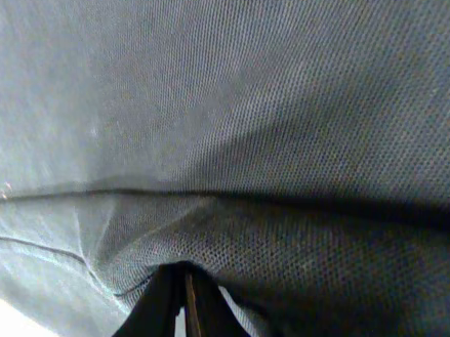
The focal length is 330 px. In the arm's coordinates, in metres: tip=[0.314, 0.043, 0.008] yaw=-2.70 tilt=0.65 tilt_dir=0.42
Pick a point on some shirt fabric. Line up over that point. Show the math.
Shirt fabric: at (267, 122)
Going straight down, the gripper lands at: (215, 240)
Offset right in the image ≈ 0.013 m
Offset up in the image ≈ 0.044 m
Image right, in the arm's axes = (cos(yaw), sin(yaw)) = (cos(-2.70), sin(-2.70)) = (-0.904, -0.427)
Image up, in the arm's axes = (-sin(yaw), cos(yaw)) = (0.427, -0.904)
Move = offset right · image right + offset up · image up = 0.013 · (-0.904, -0.427) + 0.044 · (0.427, -0.904) = (0.007, -0.045) m
New position = tip + move = (0.314, 0.043) + (0.007, -0.045) = (0.321, -0.002) m
Length of the move = √(0.007² + (-0.045)²) = 0.046 m
Lined up already (within 0.02 m)? 0.046 ≥ 0.02, so no
